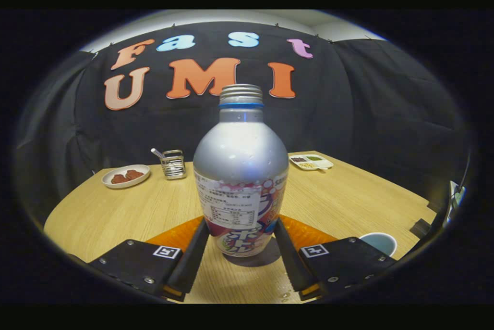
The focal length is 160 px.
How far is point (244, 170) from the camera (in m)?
0.083
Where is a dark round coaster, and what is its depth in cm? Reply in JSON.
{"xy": [257, 261], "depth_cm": 18.2}
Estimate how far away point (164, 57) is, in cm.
48.8
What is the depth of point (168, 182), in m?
0.467
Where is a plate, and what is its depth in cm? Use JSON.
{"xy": [141, 168], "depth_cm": 56.1}
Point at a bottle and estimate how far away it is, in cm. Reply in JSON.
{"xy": [242, 153], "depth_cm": 8.4}
